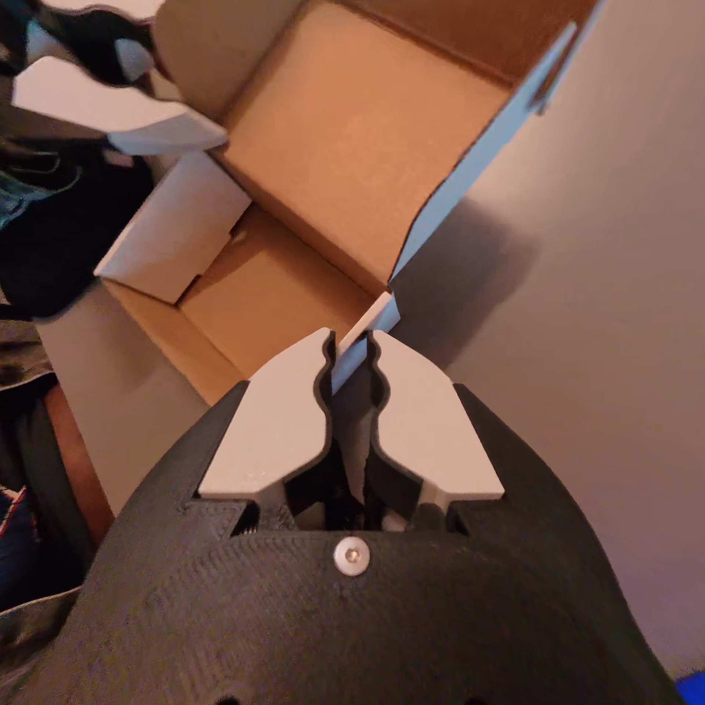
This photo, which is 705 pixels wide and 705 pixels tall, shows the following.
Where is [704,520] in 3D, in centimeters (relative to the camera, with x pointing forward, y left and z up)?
(14.0, -16.7, -8.0)

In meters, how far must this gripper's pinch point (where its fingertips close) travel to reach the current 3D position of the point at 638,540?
0.175

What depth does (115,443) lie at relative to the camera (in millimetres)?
247

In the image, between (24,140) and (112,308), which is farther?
(112,308)

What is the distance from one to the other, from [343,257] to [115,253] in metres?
0.147

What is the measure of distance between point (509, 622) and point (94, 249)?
34.2 cm

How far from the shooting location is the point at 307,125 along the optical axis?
0.502ft

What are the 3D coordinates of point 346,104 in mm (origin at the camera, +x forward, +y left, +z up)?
(147, 3, 123)

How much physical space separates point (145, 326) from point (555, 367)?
0.785ft

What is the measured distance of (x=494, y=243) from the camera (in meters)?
0.175

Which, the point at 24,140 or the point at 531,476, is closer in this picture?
the point at 531,476

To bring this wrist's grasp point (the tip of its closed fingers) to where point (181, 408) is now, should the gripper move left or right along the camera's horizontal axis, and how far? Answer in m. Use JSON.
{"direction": "left", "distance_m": 0.133}

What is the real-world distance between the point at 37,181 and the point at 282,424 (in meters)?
0.302

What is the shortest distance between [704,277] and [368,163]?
6.87 inches

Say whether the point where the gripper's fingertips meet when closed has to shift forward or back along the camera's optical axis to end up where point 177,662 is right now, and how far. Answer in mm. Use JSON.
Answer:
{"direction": "back", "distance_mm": 106}

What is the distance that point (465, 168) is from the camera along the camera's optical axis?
11.6cm

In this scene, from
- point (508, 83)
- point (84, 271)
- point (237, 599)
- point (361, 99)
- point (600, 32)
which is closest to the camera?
point (237, 599)

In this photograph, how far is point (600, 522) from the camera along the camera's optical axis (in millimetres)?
152

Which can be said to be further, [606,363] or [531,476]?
[606,363]

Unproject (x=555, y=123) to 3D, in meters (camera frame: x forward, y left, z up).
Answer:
(0.169, -0.116, 0.131)

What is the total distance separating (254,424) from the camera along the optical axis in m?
0.080

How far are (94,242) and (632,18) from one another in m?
0.390

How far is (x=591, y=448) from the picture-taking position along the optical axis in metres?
0.155

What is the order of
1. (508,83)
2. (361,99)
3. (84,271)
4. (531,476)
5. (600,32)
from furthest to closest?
(84,271), (600,32), (361,99), (508,83), (531,476)

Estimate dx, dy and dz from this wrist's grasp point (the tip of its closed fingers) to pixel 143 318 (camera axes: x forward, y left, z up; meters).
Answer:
(0.040, 0.130, 0.013)

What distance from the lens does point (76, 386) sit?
10.40 inches

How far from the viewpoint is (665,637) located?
0.464 ft
